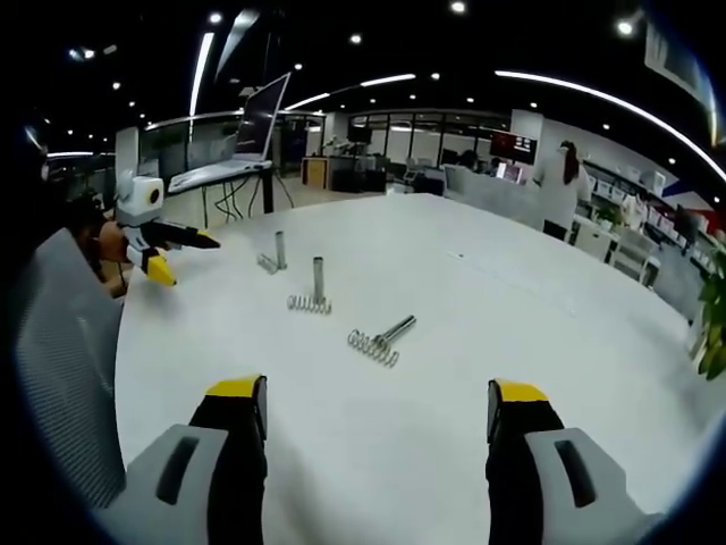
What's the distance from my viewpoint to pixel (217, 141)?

437.4 cm

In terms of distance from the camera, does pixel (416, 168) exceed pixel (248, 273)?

yes

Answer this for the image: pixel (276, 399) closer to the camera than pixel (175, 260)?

yes

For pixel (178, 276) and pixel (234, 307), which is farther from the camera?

pixel (178, 276)

